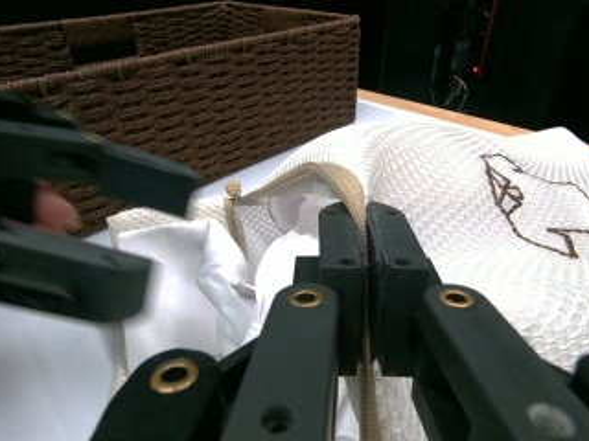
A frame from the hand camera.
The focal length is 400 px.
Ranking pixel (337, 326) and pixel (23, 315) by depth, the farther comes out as pixel (23, 315).
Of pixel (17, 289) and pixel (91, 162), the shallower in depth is pixel (17, 289).
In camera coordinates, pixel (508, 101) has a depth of 157.0 centimetres.
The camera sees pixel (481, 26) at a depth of 168.8 centimetres.
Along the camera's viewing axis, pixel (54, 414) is 20.5 centimetres out.
